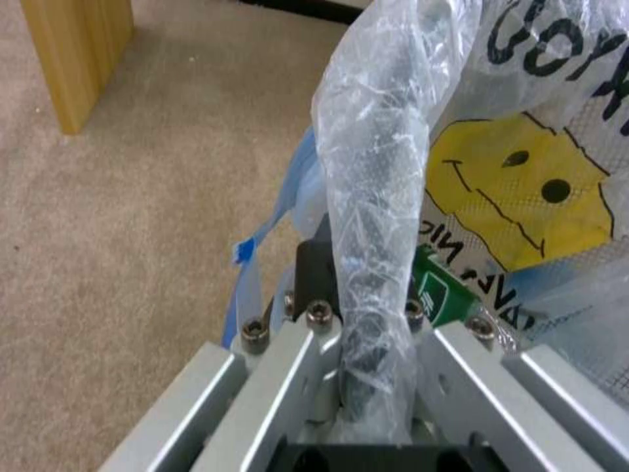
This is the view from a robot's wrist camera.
**what is the distance from camera to point (134, 195) minus the distance to point (495, 295)
[cm]**
30.5

**How far apart are point (473, 245) and point (542, 170) in real space, point to point in cm?**
6.4

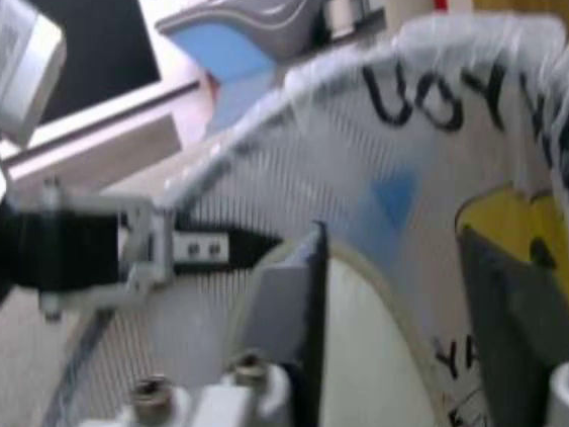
**what is the distance from camera to point (193, 279) minus the distance to point (507, 90)
[cm]**
3.7

**How far apart are point (507, 90) and point (157, 222) in real space, point to point in cm?**
15.1

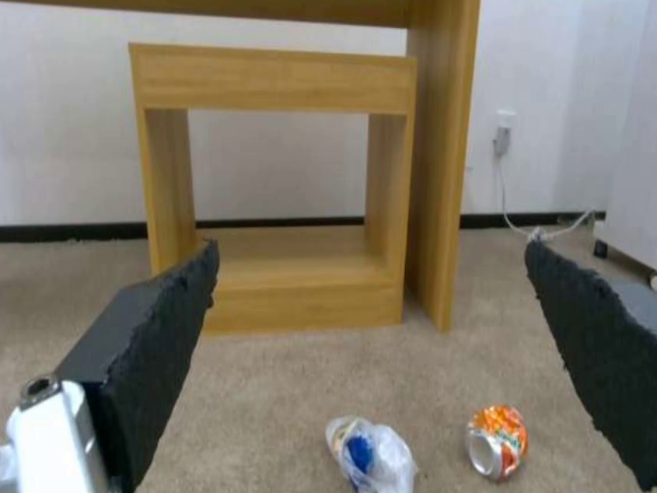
**How far apart are the can at (496, 439) and point (76, 253) in real space, point to point in cm?**
132.4

